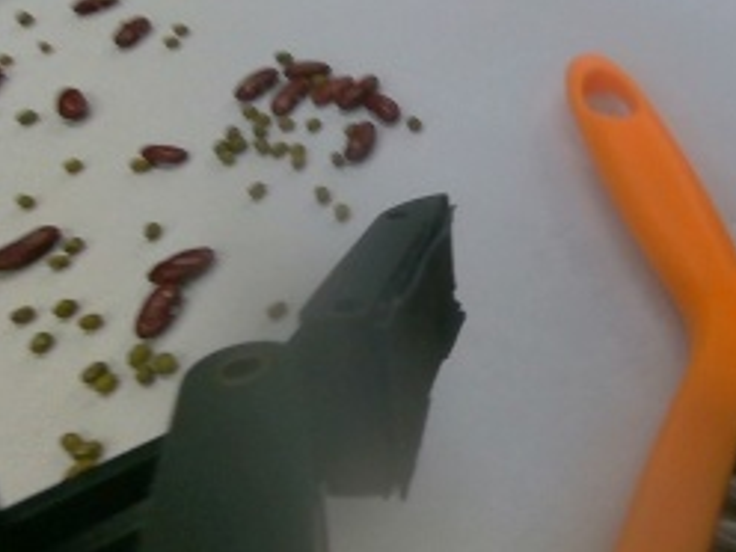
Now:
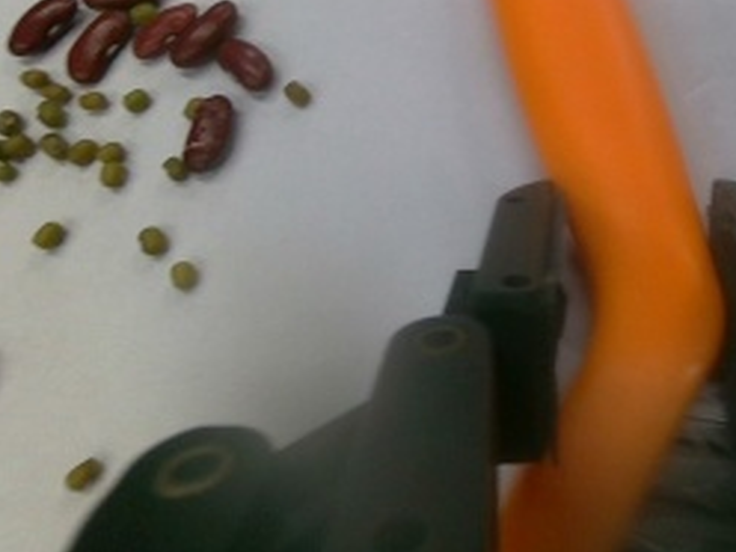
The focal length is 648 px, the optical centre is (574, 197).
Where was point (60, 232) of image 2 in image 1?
[263, 191]
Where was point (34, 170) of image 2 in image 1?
[246, 158]
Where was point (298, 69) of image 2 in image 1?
[415, 111]
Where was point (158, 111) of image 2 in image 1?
[326, 130]
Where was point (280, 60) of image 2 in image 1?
[404, 106]
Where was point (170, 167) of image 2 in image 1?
[334, 158]
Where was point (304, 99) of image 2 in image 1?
[418, 127]
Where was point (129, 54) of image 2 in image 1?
[308, 100]
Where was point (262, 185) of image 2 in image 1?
[391, 170]
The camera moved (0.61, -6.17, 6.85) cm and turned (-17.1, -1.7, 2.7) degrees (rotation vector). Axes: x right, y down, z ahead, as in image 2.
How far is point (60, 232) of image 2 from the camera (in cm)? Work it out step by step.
Same point in image 1: (263, 191)
Lens distortion: small
Corrected for the turn = (263, 191) rotated by (17.1, 1.7, -2.7) degrees = (268, 8)
Shift in y = 8 - 232 = -224 px
Pixels from centre = 8 - 197 = -189 px
Depth = (focal length · move down - pixels from centre · move ahead) / shift = (648 · (-6.17) - (-189) · 6.85) / (-224) = (-3998.16 - (-1294.65)) / (-224) = -2703.51 / (-224) = 12.1 cm
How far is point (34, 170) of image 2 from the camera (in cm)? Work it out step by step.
Same point in image 1: (246, 158)
Lens distortion: small
Corrected for the turn = (246, 158) rotated by (17.1, 1.7, -2.7) degrees = (244, -27)
Shift in x = 244 - 34 = 210 px
Pixels from centre = 244 - 574 = -330 px
Depth = (focal length · move right - pixels from centre · move ahead) / shift = (648 · 0.61 - (-330) · 6.85) / 210 = (395.28 - (-2260.5)) / 210 = 2655.78 / 210 = 12.6 cm
